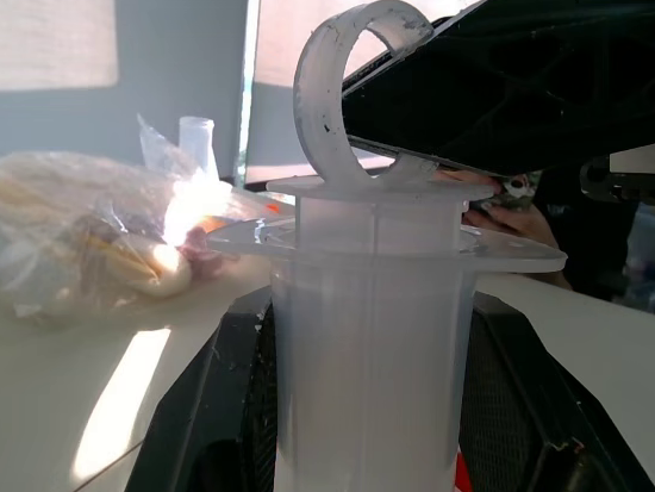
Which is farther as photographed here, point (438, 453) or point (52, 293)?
point (52, 293)

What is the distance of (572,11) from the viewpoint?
6.9 centimetres

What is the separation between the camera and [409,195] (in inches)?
2.98

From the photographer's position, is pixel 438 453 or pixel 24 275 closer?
pixel 438 453

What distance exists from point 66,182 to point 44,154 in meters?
0.087

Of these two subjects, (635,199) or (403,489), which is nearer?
(403,489)

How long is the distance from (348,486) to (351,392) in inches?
0.81

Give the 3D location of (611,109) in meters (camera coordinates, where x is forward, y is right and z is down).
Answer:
(0.071, 0.043, -0.021)

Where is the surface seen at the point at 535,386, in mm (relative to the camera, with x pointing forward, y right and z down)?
(65, 29, 20)

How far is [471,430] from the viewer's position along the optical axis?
3.14 inches

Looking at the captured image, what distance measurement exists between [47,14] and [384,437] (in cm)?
85.9

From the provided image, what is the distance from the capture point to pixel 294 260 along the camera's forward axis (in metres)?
0.080

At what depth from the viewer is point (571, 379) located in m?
0.067

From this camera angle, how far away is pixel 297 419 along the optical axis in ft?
0.281

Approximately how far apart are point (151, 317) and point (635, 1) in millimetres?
419

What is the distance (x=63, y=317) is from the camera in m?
0.384

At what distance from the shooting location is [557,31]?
0.069 meters
